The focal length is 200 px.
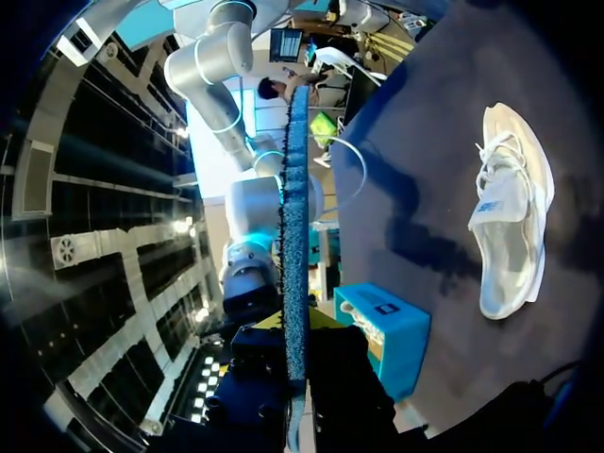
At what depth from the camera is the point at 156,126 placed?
3.884m

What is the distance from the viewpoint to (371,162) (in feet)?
2.021

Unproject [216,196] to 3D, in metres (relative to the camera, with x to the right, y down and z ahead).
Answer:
(-0.966, -0.400, 2.146)

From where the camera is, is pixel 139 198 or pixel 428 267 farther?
pixel 139 198

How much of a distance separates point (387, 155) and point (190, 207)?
642.9 centimetres

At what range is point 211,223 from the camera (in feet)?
7.342

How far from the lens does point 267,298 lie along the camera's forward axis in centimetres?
22.3

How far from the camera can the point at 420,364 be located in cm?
37.5

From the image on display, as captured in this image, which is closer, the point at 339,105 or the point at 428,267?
the point at 428,267

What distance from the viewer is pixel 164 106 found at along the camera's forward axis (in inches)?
158.84

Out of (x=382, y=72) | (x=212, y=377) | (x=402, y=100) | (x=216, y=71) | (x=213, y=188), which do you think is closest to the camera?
(x=216, y=71)

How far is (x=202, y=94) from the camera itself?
322 mm

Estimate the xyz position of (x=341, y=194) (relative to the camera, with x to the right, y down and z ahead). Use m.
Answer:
(0.198, -0.176, 0.941)

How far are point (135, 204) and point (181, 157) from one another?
2370 mm

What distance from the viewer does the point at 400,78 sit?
1.165 feet

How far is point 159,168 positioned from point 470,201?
603.0 cm

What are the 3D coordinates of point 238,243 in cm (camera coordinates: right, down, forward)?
(-10.8, 2.0, 33.7)

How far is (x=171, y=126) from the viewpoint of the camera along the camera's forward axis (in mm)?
4478

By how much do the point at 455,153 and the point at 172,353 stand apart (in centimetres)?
655.3

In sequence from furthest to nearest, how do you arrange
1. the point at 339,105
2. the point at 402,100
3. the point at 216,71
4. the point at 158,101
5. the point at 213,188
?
1. the point at 158,101
2. the point at 213,188
3. the point at 339,105
4. the point at 402,100
5. the point at 216,71

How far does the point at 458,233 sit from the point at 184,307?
21.772ft

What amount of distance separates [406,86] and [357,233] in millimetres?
591

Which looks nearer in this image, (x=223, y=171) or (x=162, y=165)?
(x=223, y=171)
